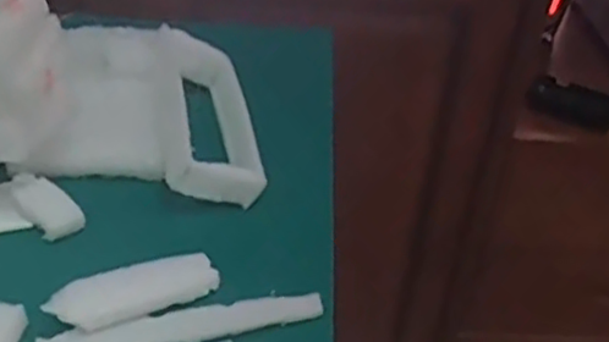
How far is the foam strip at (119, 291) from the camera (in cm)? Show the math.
Endpoints: (50, 314), (216, 269)
Actual size ≈ 10.8 cm
Size in the image = sqrt((216 - 50)^2 + (314 - 269)^2) = 172 px
Focal length ≈ 830 px
Distance = focal length * actual size / size in the image = 830 * 10.8 / 172 = 52.1 cm
